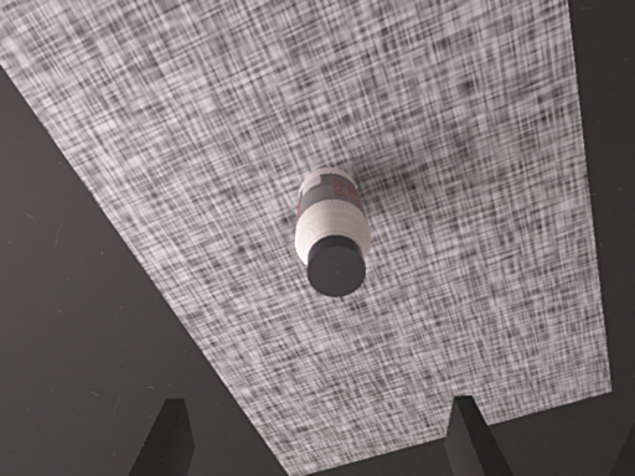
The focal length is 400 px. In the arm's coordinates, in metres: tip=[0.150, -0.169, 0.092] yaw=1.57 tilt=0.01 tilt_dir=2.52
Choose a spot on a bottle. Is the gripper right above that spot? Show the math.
Bottle: at (333, 232)
Going straight down, the gripper lands at: (316, 268)
Gap right in the picture: about 0.009 m
Gap up in the picture: about 0.012 m
Picture right, in the arm's axes = (cos(yaw), sin(yaw)) = (cos(1.57), sin(1.57)) = (0.001, 1.000)
Picture up, in the arm's axes = (-sin(yaw), cos(yaw)) = (-1.000, 0.001)
Move = gap right * picture right + gap up * picture up = 0.009 * (0.001, 1.000) + 0.012 * (-1.000, 0.001) = (-0.012, 0.009) m
Target = tip + move = (0.150, -0.169) + (-0.012, 0.009) = (0.138, -0.160) m
Distance to move = sqrt((-0.012)^2 + 0.009^2) = 0.015 m
Lined up (within 0.02 m)? 0.015 < 0.02, so yes
